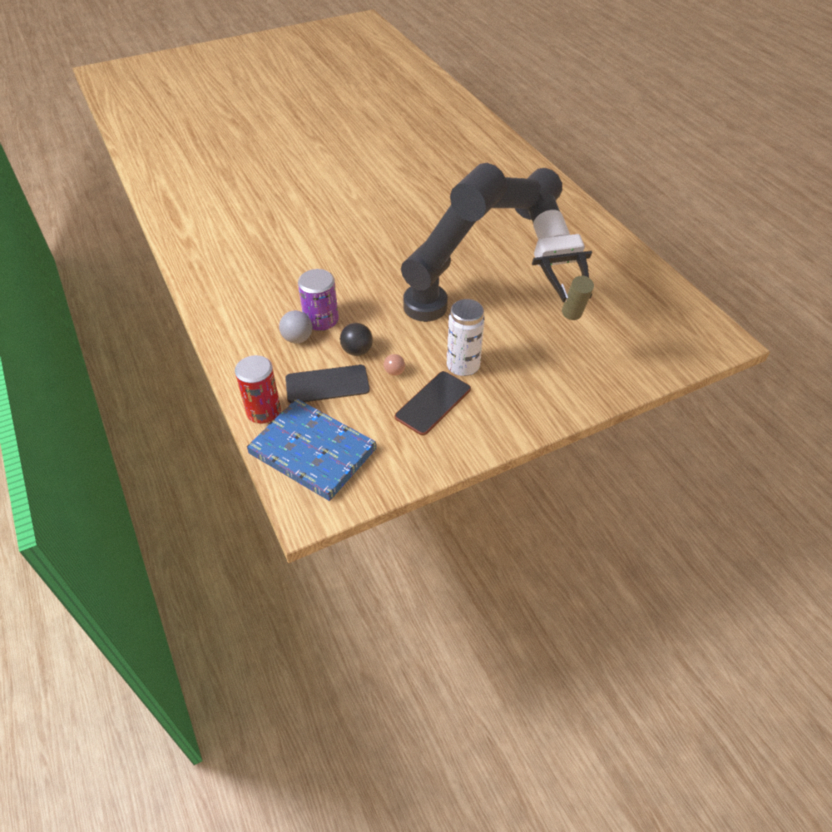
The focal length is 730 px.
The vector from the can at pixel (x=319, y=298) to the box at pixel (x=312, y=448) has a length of 0.33 metres.
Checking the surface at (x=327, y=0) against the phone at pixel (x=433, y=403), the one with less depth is the phone at pixel (x=433, y=403).
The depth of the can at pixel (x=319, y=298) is 1.45 metres.
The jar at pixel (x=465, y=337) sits 1.35 metres from the camera.
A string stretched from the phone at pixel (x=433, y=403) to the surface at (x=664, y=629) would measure 0.90 metres.
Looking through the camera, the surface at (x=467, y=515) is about 2.00 metres away.
